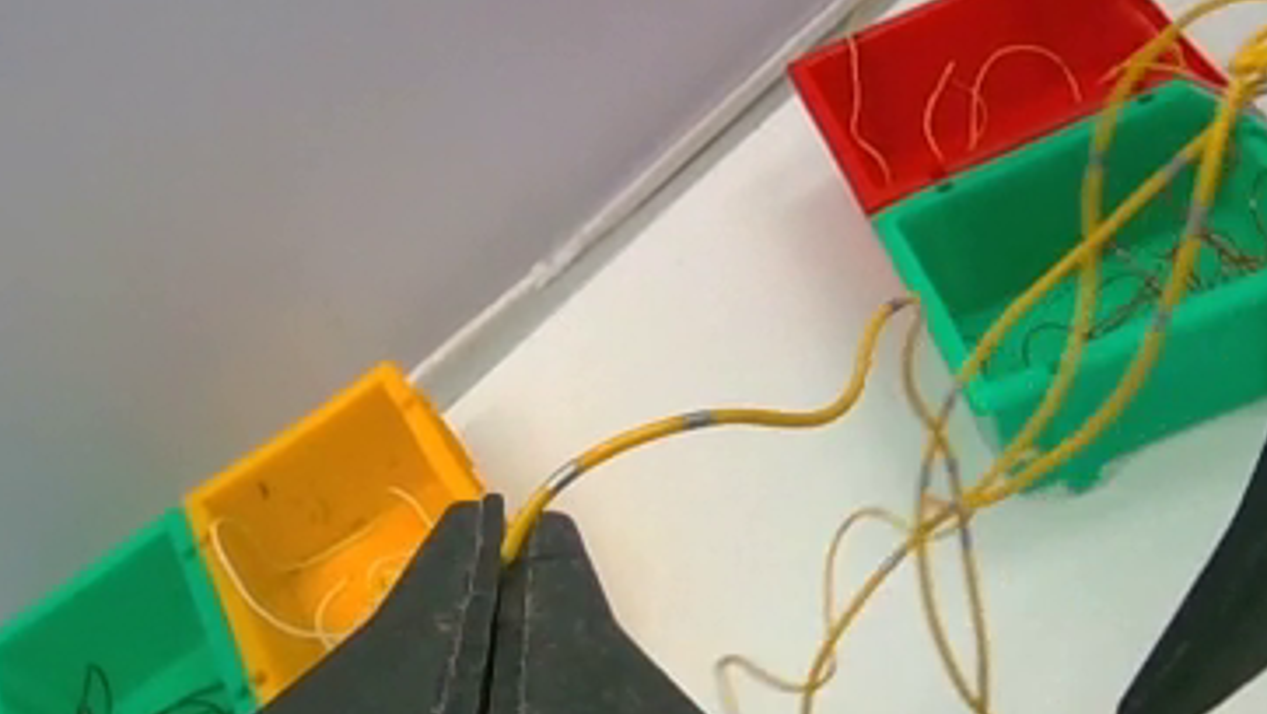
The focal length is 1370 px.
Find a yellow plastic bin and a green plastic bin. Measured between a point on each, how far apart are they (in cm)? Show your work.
Yellow plastic bin: pixel (313, 526), depth ≈ 67.3 cm
Green plastic bin: pixel (117, 677), depth ≈ 66.7 cm
Offset across the image ≈ 12.0 cm
Depth offset = 67.3 - 66.7 = 0.6 cm
Distance = sqrt(offset across the image^2 + depth offset^2) = sqrt(12.0^2 + 0.6^2) = 12.0 cm
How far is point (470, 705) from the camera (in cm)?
9.1
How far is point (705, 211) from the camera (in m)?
0.75
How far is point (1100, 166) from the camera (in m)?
0.58
